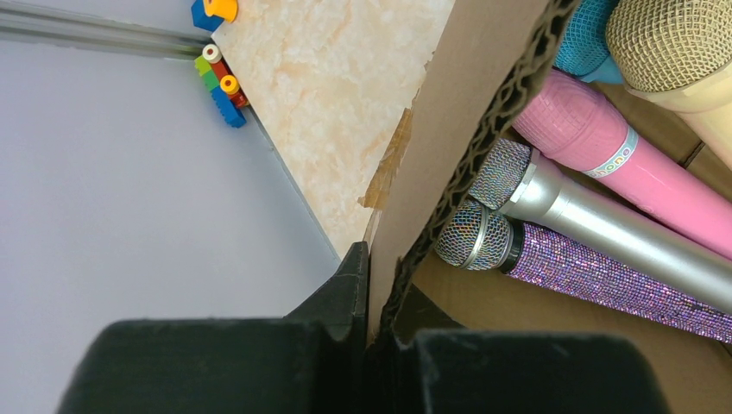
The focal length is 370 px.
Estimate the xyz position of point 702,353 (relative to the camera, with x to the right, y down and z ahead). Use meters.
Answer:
(0.243, 0.108, 0.272)

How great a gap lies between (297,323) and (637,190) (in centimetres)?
25.4

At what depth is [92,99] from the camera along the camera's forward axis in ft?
1.55

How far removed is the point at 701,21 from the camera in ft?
0.45

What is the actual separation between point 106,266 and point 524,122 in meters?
0.42

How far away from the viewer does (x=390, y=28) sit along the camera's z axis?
1.357 ft

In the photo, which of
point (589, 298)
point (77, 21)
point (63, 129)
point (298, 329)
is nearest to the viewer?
point (298, 329)

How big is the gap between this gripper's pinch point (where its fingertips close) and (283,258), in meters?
0.42

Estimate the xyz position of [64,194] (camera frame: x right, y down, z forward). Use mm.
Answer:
(-330, -14, 395)

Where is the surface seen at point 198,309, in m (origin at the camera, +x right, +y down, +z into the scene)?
(-0.201, 0.118, 0.430)

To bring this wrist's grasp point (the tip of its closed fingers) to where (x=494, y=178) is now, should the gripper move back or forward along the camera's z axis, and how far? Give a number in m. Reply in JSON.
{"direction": "forward", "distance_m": 0.076}

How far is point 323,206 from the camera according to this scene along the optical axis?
0.53m

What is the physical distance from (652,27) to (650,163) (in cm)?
9.8

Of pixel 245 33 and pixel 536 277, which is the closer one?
pixel 536 277

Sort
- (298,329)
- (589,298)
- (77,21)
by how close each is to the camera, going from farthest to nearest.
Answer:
(77,21) → (589,298) → (298,329)

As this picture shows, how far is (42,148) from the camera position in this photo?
1.326 ft

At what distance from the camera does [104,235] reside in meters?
0.40

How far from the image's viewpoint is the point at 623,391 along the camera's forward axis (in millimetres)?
30

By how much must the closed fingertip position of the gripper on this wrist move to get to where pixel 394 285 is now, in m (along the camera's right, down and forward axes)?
(0.005, -0.002, -0.068)

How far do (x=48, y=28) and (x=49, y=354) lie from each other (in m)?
0.40

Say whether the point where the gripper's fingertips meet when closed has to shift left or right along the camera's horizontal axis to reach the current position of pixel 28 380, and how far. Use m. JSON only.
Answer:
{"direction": "left", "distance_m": 0.286}

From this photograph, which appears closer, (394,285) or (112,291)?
(394,285)

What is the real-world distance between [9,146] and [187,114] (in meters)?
0.22

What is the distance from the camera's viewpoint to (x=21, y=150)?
0.39m

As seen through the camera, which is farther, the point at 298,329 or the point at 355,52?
the point at 355,52

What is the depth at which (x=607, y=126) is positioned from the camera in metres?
0.20
